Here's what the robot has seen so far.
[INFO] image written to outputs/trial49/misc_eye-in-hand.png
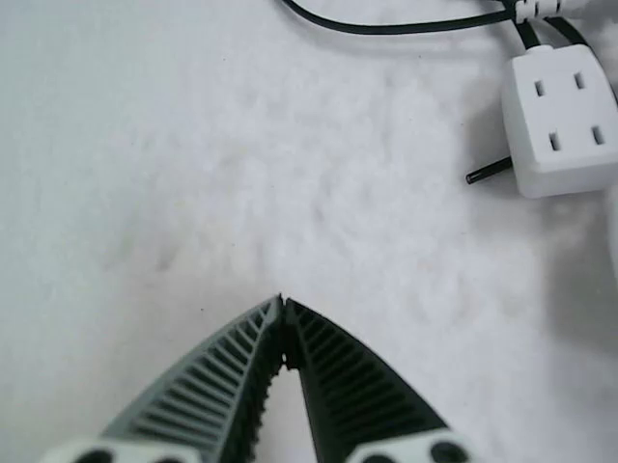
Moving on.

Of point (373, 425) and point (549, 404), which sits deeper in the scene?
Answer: point (549, 404)
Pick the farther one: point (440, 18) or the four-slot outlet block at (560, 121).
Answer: point (440, 18)
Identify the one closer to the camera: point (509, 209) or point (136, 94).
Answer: point (509, 209)
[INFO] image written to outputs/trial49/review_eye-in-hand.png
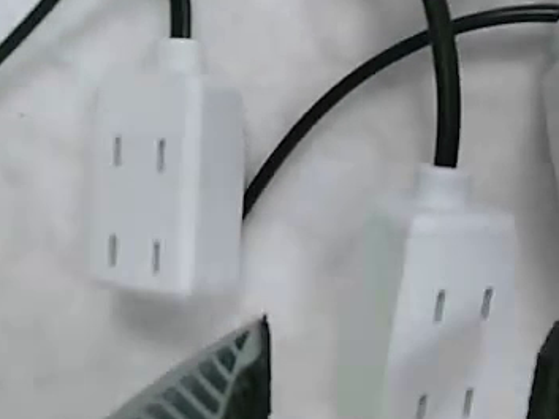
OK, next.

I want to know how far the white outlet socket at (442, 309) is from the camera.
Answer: 0.122 m
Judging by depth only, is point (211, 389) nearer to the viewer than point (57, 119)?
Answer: yes
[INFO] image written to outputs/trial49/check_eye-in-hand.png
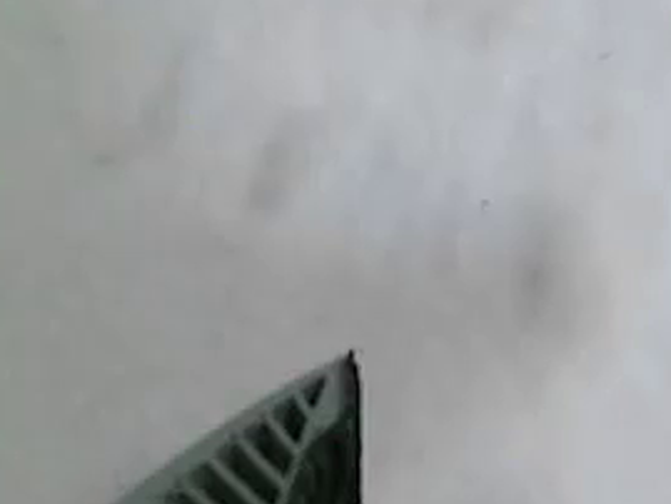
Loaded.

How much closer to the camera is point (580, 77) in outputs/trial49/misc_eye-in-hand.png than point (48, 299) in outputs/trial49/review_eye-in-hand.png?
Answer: 0.040 m
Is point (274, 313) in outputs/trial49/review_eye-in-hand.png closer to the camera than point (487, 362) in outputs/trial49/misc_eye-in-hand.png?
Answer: no
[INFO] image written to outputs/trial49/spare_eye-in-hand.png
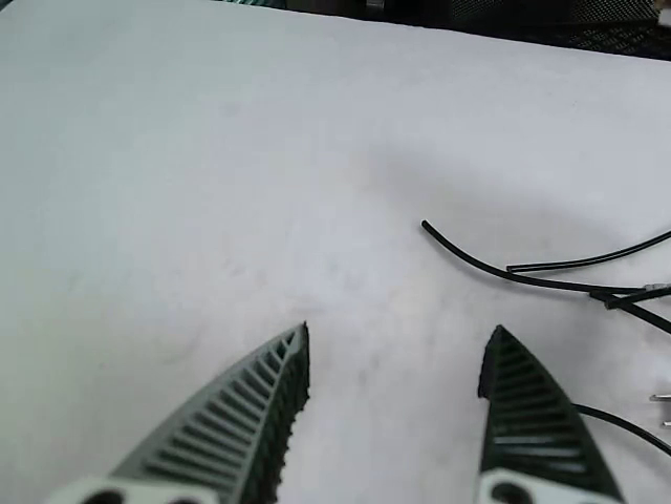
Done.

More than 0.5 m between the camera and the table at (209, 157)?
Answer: no
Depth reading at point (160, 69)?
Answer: 0.323 m
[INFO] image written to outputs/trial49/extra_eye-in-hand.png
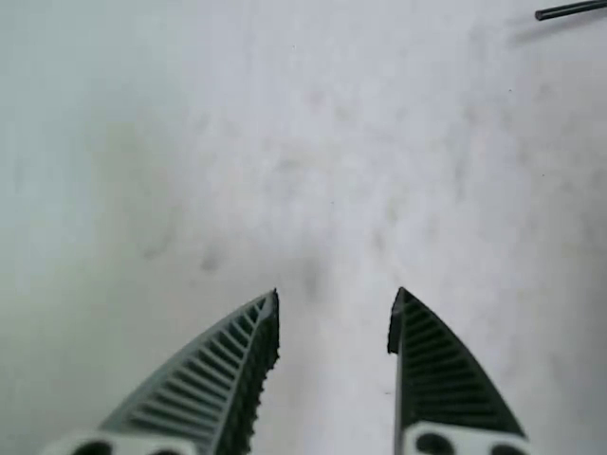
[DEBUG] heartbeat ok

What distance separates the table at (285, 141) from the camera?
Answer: 0.159 m
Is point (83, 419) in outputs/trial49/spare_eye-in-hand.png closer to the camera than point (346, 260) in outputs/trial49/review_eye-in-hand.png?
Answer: no
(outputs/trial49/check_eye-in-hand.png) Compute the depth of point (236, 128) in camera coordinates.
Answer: 0.159 m
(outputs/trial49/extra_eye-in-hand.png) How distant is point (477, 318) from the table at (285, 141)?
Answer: 0.090 m
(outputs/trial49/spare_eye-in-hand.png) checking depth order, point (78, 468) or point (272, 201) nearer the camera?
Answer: point (78, 468)
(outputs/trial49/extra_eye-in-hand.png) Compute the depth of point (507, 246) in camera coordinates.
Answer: 0.143 m
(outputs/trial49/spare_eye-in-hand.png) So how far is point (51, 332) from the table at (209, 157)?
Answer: 0.124 m
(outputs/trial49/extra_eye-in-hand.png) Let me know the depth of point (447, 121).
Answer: 0.152 m
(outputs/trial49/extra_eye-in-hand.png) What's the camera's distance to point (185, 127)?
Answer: 0.166 m
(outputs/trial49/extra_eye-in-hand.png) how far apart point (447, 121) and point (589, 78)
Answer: 0.049 m
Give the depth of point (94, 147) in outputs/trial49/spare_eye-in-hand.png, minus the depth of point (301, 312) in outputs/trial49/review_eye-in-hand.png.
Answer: 0.133 m
